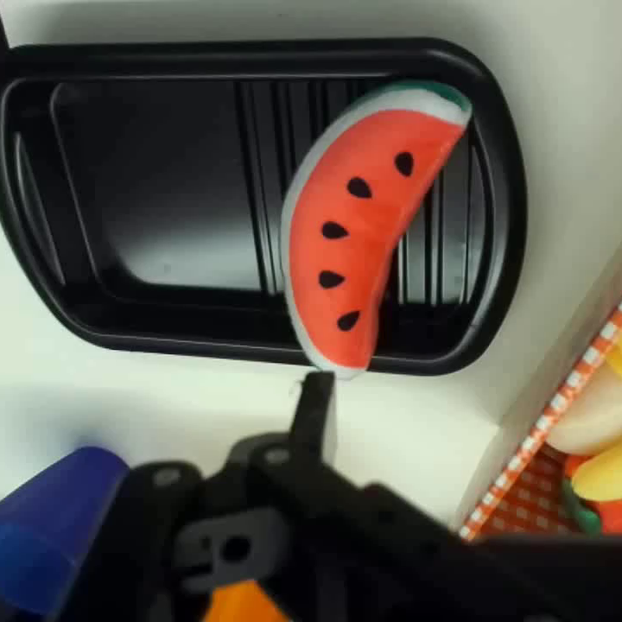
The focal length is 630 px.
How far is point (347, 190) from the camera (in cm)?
24.5
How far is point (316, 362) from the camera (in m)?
0.291
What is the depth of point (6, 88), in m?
0.278
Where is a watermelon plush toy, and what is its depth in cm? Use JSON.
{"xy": [376, 158], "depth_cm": 23.9}
